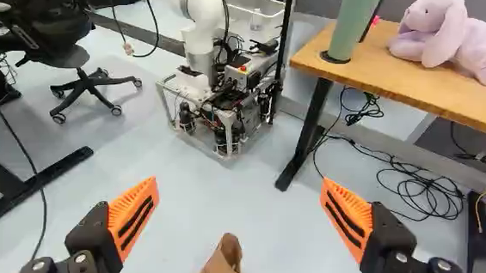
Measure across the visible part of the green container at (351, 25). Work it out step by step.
Physical size ≈ 7.4 cm
Endpoints: (338, 18), (363, 31)
Size in pixels = √((363 − 338)² + (31 − 18)²) = 28 px
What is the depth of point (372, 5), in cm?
48.9
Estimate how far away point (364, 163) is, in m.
1.213
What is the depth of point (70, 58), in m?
1.337
